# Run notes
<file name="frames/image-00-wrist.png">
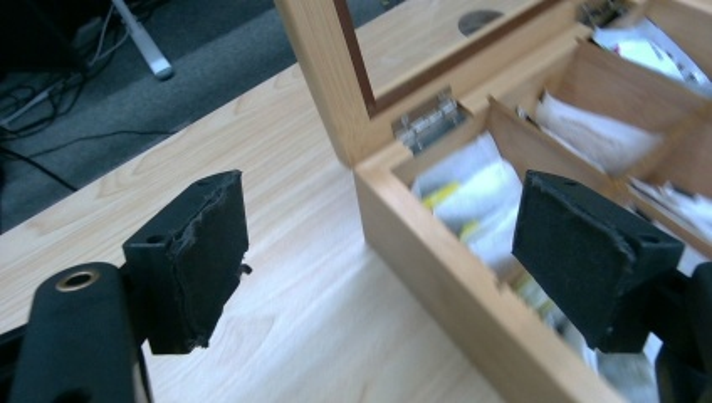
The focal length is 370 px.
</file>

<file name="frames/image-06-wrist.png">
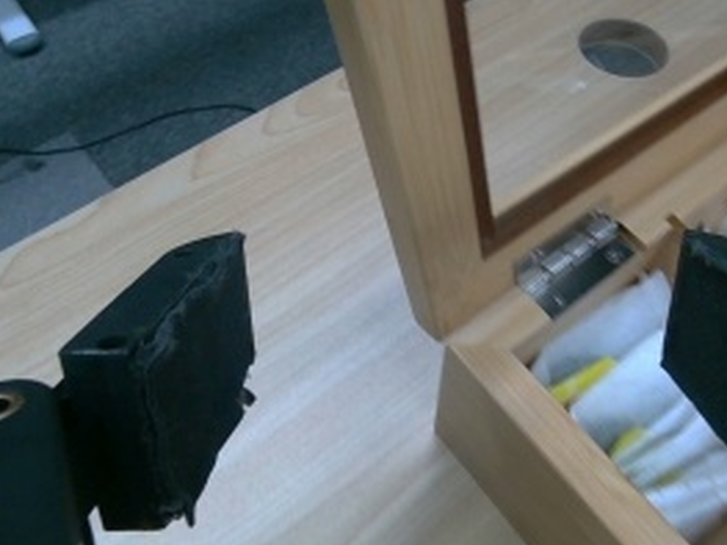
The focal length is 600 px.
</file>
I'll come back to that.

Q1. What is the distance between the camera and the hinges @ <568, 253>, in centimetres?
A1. around 16.7cm

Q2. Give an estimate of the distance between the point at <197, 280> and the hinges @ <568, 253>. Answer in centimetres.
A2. around 11.8cm

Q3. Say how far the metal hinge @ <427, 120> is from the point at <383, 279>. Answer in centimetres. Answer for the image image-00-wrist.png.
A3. around 9.6cm

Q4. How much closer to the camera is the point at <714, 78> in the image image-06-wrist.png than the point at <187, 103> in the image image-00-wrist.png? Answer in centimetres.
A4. 113.8cm

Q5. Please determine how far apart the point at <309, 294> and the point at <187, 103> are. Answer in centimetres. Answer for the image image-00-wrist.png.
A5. around 131.4cm

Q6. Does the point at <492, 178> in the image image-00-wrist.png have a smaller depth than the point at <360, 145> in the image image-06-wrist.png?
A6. yes

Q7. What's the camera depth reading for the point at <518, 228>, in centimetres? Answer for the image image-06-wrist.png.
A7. around 15.6cm

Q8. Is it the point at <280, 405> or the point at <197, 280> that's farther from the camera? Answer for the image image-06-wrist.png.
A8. the point at <280, 405>

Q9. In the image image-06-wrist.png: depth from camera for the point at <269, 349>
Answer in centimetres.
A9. around 24.0cm

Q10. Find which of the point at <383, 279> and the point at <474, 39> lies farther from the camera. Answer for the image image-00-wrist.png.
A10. the point at <383, 279>

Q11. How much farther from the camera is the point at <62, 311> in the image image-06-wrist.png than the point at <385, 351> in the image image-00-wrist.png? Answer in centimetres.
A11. 6.0cm

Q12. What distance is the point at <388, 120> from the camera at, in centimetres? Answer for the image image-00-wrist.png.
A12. around 17.1cm

